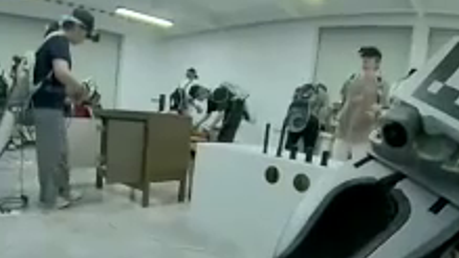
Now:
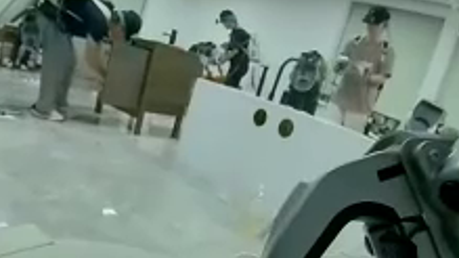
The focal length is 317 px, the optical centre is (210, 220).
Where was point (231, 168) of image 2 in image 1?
[251, 229]
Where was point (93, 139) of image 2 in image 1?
[104, 222]
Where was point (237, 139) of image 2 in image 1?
[253, 198]
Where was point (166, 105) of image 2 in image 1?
[169, 172]
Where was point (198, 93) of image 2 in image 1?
[200, 156]
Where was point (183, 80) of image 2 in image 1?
[181, 144]
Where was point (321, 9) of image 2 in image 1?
[291, 41]
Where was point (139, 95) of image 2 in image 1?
[141, 168]
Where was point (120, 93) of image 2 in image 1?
[123, 170]
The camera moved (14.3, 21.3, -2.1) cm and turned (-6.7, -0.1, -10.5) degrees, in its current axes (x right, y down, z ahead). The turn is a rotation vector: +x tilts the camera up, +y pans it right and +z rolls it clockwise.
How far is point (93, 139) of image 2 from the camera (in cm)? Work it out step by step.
Same point in image 1: (104, 222)
Lens distortion: too large to triangulate
Estimated depth ≈ 214.7 cm
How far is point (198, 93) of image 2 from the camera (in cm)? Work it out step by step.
Same point in image 1: (200, 156)
Lens distortion: too large to triangulate
Estimated depth ≈ 231.5 cm
